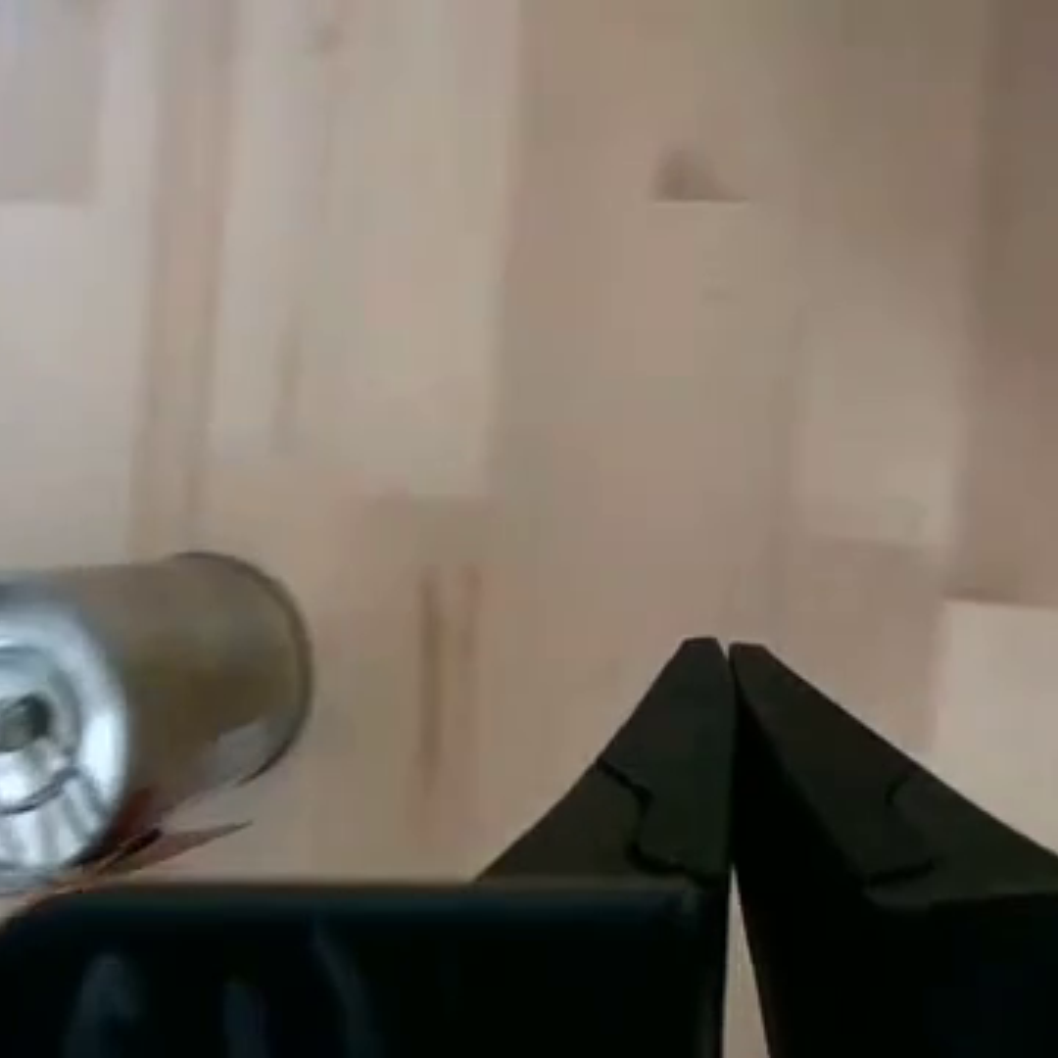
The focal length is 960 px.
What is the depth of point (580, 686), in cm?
29.5
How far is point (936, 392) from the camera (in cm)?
28.2
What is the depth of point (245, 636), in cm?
27.4
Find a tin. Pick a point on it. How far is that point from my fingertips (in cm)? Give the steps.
Where the fingertips would meet: at (737, 688), depth ~ 10.9 cm
Tin: at (77, 706), depth ~ 22.1 cm
Ahead = object depth - fingertip depth = 22.1 - 10.9 = 11.2 cm
Right of the fingertips ~ -14.2 cm
Down from the fingertips ~ 2.4 cm
Distance = sqrt(ahead**2 + right**2 + down**2) = sqrt(11.2**2 + (-14.2)**2 + 2.4**2) = 18.2 cm
